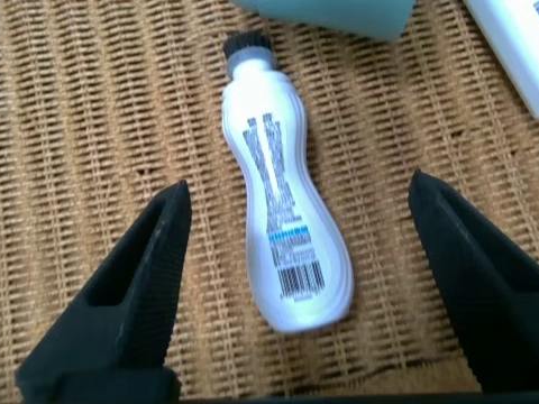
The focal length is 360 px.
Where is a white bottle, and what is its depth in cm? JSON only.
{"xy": [298, 258], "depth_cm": 16.2}
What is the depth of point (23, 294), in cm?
19.5
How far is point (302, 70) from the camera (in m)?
0.21
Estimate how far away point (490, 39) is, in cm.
19.7
